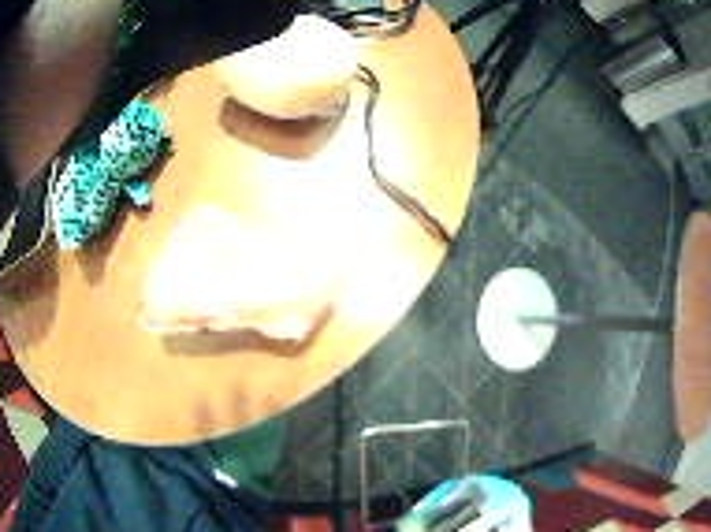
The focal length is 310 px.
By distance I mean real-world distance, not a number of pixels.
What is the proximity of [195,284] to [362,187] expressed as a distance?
192 millimetres

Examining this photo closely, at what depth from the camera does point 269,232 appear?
0.965 ft

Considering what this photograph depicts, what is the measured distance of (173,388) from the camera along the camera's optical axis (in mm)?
257

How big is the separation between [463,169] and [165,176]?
32.9 centimetres

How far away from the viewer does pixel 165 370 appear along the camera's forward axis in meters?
0.261

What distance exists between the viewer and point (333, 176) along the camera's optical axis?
30.6 centimetres

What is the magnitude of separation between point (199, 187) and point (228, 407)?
0.713ft

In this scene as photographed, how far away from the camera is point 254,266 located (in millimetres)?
287

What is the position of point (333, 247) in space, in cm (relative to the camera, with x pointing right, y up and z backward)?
(-2.2, 1.8, -30.0)

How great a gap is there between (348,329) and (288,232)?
110 millimetres

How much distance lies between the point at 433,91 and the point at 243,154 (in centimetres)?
23.2

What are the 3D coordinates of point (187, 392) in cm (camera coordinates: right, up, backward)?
(-17.1, -11.7, -25.7)

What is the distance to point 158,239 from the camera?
0.281 m

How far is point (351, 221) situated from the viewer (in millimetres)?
305

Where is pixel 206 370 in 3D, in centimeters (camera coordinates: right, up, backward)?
(-14.8, -9.6, -26.5)

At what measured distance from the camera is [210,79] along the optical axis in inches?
11.52

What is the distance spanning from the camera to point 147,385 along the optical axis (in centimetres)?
25.5

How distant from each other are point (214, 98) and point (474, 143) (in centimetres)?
30.6
